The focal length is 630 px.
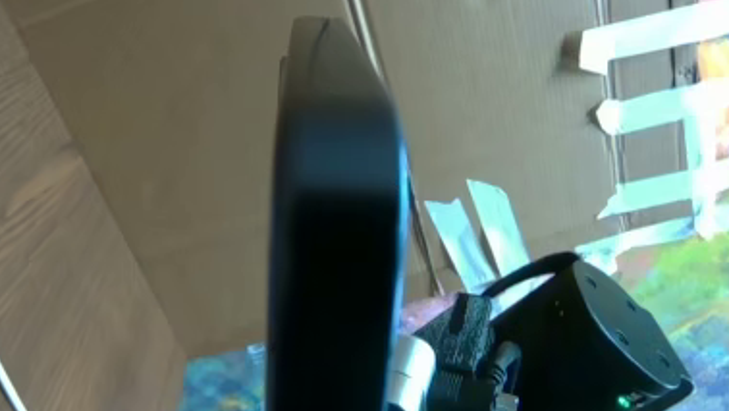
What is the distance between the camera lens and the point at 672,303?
1.120 meters

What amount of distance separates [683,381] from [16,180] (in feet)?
2.219

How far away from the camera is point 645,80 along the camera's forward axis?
0.937 meters

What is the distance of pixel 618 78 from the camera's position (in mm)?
930

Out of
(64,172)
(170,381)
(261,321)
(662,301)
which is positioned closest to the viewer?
(64,172)

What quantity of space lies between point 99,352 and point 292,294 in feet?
2.582

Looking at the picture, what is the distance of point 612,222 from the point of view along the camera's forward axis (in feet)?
3.402

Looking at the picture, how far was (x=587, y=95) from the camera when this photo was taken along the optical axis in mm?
936

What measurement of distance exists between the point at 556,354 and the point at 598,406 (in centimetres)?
2.4

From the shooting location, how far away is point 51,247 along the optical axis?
27.78 inches

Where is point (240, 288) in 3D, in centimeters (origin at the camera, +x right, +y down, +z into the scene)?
(-20.4, 13.5, 100.3)

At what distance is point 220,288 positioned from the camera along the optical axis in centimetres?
99.9

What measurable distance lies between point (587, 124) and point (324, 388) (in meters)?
0.965

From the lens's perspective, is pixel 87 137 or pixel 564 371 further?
pixel 87 137

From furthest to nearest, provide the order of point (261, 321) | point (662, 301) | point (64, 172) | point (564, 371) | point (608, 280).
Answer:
point (662, 301)
point (261, 321)
point (64, 172)
point (608, 280)
point (564, 371)

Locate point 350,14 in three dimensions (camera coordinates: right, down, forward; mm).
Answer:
(-22, -250, 844)

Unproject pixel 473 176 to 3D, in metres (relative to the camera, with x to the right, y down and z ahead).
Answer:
(0.158, -0.042, 0.970)

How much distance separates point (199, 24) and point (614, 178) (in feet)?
2.127

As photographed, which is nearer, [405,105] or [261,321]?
[405,105]

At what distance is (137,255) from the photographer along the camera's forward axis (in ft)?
3.135

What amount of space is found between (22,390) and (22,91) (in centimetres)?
39.1

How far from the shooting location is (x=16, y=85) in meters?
0.744

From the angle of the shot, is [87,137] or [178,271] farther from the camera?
[178,271]
